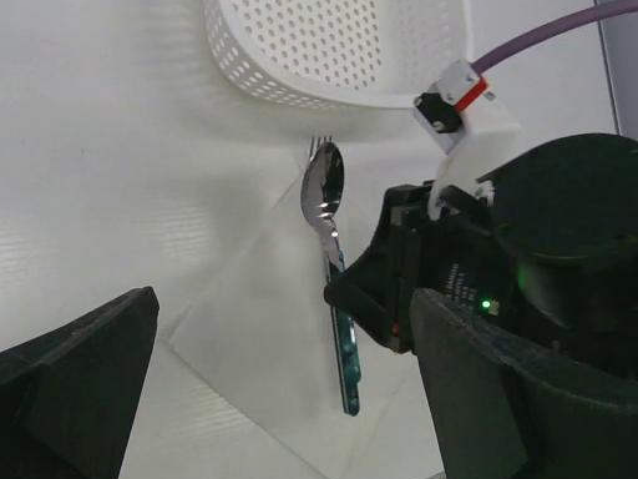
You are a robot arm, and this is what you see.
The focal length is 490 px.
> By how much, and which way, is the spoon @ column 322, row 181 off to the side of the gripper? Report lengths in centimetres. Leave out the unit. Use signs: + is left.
-2.1
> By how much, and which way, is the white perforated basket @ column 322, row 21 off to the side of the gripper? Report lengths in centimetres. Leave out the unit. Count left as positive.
-2.5
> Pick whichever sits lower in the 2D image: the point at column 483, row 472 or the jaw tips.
The point at column 483, row 472.
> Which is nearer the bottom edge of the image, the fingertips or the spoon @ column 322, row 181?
The fingertips.
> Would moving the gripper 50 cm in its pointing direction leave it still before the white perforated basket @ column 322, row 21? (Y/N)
N.
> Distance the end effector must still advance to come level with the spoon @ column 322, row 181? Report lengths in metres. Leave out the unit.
0.186
